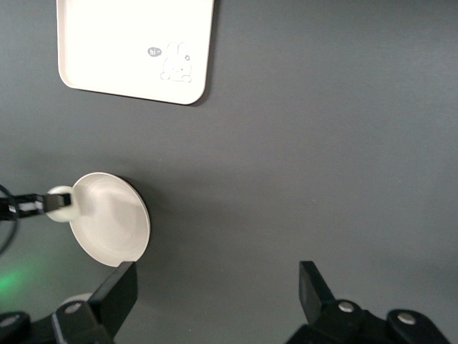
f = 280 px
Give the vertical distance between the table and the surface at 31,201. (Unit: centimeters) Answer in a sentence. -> Relative to the table, the height of the surface at 31,201 is 12.3 centimetres.
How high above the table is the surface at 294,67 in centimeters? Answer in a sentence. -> Relative to the table, the height of the surface at 294,67 is 0.0 centimetres.
